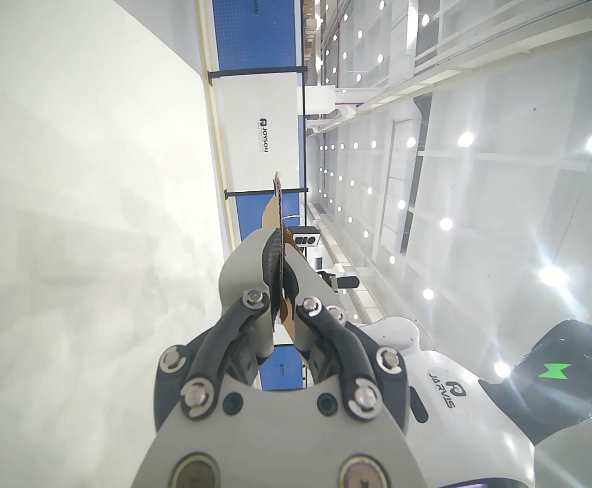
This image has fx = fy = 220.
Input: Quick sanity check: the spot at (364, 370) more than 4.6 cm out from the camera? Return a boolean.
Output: True
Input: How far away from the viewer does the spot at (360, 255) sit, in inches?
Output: 284.8
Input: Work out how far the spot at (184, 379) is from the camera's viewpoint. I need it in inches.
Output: 2.6
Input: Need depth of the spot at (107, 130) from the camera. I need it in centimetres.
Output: 24.1
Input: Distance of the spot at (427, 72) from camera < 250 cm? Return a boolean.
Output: False
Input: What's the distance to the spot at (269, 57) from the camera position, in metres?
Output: 2.497
